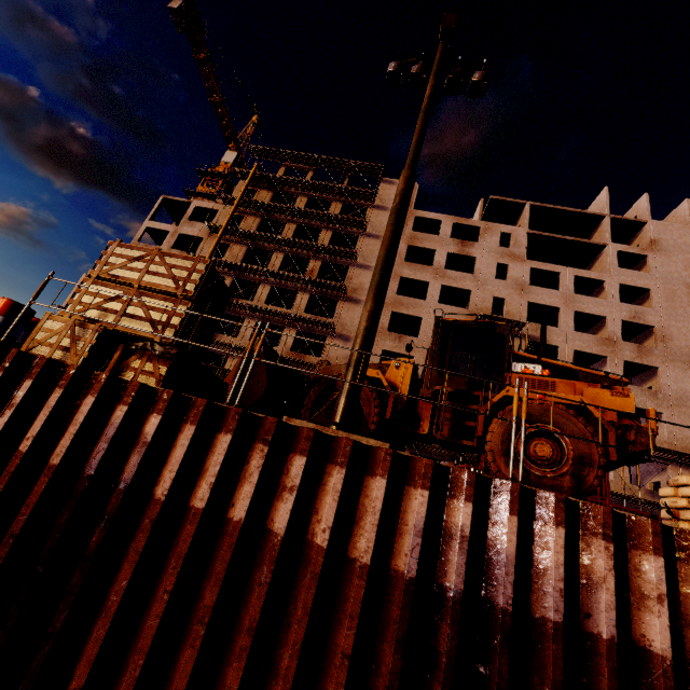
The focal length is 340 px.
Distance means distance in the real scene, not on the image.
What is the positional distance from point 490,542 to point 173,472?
3.82 metres

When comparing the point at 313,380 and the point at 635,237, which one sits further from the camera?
the point at 635,237

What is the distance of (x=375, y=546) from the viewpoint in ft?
12.6

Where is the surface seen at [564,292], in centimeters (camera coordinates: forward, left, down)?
(3228, -2053, -489)

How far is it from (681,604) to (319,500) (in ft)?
13.0

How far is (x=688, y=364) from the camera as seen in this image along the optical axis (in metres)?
29.0

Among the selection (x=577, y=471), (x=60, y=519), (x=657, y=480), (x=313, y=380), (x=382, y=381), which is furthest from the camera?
(x=657, y=480)

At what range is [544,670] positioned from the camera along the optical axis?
3.38 m

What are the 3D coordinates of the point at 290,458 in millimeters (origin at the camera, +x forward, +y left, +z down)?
(4332, 684, 1428)

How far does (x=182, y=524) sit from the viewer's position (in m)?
4.07

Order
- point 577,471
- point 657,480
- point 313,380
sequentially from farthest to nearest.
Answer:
point 657,480, point 313,380, point 577,471

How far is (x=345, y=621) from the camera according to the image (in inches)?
141

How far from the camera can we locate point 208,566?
392 cm

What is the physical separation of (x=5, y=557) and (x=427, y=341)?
2925 cm

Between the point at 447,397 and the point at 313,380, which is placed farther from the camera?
the point at 313,380

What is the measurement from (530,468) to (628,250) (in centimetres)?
3877

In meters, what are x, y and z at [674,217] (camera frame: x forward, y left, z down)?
(37.66, -35.95, -13.94)

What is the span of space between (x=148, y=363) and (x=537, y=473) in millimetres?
7123

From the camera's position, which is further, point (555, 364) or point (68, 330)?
point (555, 364)

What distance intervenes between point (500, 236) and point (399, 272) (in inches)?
495

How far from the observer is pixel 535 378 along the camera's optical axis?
7805 millimetres

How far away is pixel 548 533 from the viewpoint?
3850 millimetres

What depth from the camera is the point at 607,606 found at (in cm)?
353
